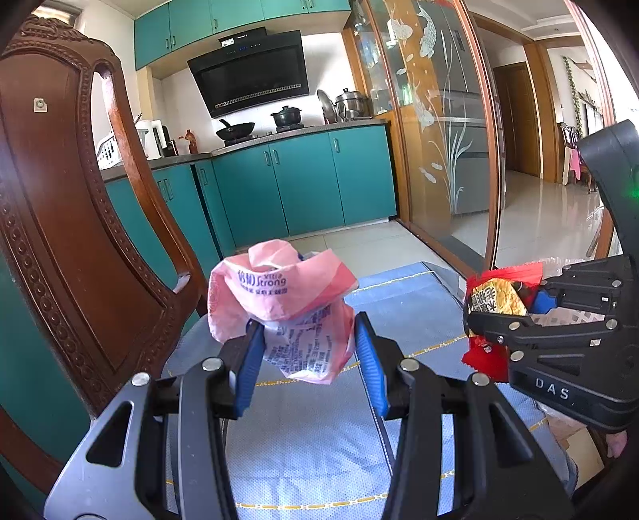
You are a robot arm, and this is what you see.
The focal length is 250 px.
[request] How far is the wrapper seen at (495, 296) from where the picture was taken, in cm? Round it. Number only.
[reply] 12
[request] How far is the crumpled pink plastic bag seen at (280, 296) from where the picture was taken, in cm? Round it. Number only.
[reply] 10
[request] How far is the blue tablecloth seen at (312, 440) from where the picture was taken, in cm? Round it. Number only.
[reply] 19
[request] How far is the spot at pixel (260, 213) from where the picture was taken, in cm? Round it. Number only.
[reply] 174
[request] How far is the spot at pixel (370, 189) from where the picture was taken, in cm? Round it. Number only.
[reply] 173
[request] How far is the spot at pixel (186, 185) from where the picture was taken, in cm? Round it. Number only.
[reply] 115
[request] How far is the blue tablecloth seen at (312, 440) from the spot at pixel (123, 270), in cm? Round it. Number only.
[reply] 28
